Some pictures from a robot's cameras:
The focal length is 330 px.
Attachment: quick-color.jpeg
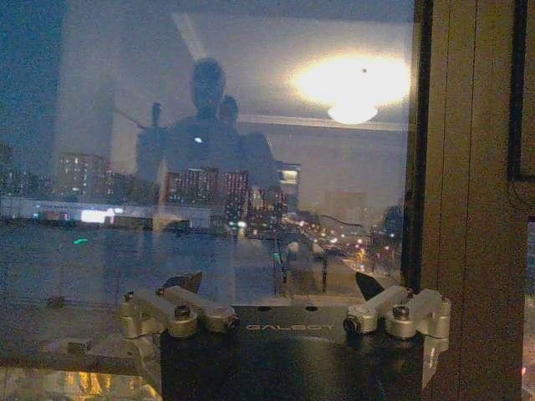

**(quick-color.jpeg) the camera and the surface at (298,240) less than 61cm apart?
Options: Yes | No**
Yes

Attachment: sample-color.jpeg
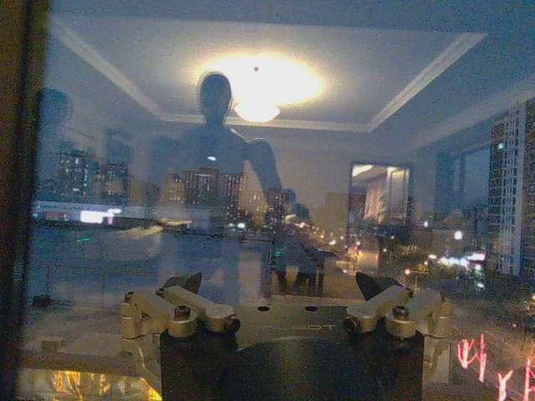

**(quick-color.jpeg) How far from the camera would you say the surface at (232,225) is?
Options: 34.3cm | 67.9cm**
34.3cm

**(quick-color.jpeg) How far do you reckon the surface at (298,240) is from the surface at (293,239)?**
0.6cm

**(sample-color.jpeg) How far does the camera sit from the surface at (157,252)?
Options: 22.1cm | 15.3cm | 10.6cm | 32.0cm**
32.0cm

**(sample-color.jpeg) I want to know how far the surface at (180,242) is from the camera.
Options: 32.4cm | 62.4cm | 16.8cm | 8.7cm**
32.4cm

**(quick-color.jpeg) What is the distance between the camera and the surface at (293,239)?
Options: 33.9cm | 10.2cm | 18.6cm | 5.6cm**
33.9cm

